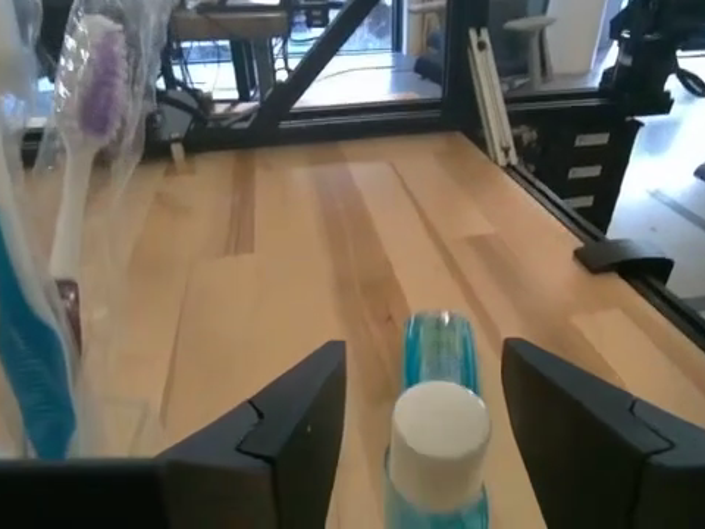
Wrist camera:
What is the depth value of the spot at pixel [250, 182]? 45.1 cm.
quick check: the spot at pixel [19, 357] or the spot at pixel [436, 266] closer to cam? The spot at pixel [19, 357].
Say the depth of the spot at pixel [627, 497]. 5.9 cm.
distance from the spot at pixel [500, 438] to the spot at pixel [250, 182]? 33.1 cm.
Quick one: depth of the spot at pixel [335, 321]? 27.8 cm.
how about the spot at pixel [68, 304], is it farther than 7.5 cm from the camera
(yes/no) Yes.
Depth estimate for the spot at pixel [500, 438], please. 20.4 cm.
